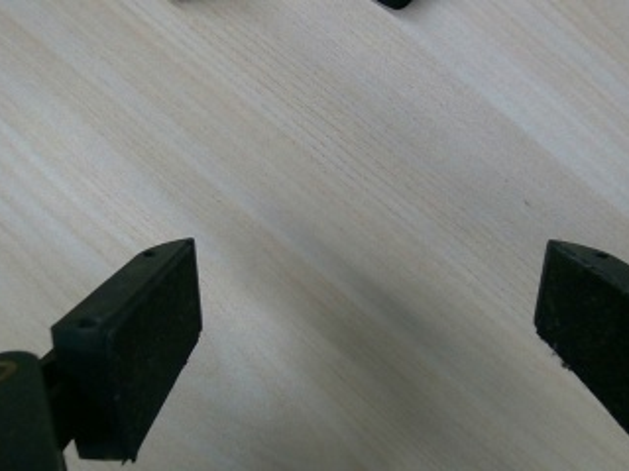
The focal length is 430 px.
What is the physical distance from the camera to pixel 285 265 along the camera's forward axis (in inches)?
5.76

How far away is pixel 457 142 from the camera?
0.468ft

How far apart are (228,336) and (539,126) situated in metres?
0.128

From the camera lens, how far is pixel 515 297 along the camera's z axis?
0.142 meters

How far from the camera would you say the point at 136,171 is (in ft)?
0.490

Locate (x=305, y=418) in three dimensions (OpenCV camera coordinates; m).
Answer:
(-0.003, 0.063, 0.146)

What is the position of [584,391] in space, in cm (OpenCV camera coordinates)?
(9.2, 5.3, 14.1)

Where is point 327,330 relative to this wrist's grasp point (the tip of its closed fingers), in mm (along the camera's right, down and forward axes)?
(-9, 26, 34)

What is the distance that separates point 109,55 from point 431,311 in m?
0.142

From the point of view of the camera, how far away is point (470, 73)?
142 millimetres

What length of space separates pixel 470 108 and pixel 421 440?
114mm

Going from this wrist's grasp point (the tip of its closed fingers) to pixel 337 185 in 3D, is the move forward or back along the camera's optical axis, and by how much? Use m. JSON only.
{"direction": "forward", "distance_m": 0.033}

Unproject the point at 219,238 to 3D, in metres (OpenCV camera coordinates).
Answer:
(-0.032, 0.001, 0.148)

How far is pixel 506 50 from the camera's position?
0.141m

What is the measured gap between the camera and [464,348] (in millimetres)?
143

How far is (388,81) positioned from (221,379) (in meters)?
0.117

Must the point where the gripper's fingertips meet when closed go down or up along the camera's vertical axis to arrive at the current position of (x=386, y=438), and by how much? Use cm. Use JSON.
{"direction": "down", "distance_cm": 6.3}

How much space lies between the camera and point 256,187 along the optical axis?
0.147m

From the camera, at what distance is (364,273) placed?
0.475 ft

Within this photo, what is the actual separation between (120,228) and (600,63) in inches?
6.81

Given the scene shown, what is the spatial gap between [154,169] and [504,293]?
127mm

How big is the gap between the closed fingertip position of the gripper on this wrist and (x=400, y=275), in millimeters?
37
